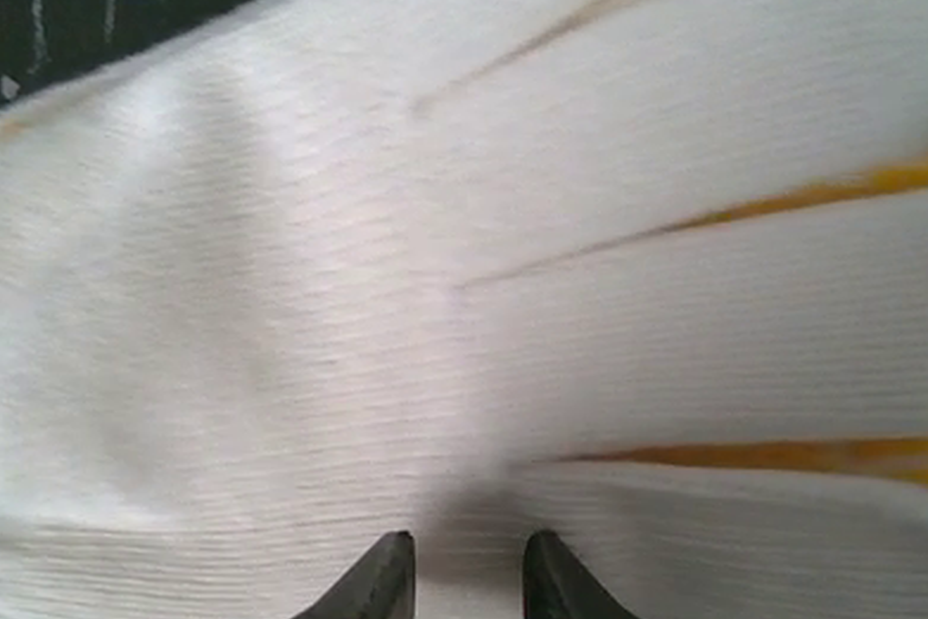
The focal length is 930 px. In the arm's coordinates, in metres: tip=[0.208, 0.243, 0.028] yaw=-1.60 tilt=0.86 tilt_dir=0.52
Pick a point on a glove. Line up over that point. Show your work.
Glove: at (592, 214)
Where the gripper would land: (491, 544)
Gap right in the picture ≈ 0.017 m
Gap up in the picture ≈ 0.053 m
Picture right, in the arm's axes = (cos(yaw), sin(yaw)) = (cos(-1.60), sin(-1.60)) = (-0.029, -1.000)
Picture up, in the arm's axes = (-sin(yaw), cos(yaw)) = (1.000, -0.029)
Move = gap right × picture right + gap up × picture up = 0.017 × (-0.029, -1.000) + 0.053 × (1.000, -0.029) = (0.053, -0.019) m
New position = tip + move = (0.208, 0.243) + (0.053, -0.019) = (0.261, 0.224) m
Length of the move = √(0.053² + (-0.019)²) = 0.056 m
Lined up before the move (within 0.02 m)? 0.056 ≥ 0.02, so no
